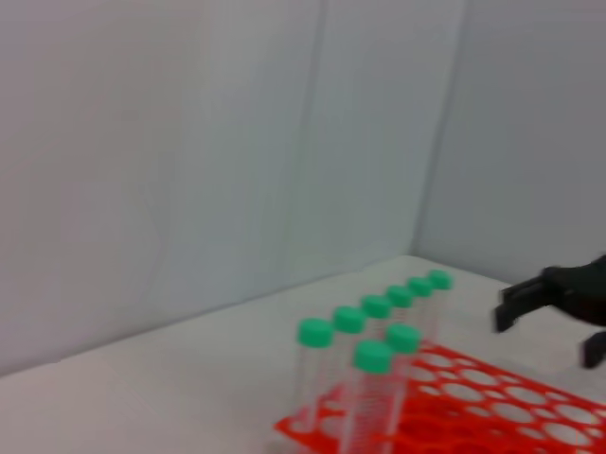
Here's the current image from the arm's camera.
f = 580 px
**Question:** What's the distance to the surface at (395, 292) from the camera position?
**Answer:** 41.6 cm.

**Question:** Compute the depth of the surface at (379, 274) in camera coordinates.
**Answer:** 85.7 cm.

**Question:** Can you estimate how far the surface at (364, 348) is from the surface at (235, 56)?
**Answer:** 34.8 cm.

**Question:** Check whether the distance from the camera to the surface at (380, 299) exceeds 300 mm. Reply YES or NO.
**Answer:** YES.

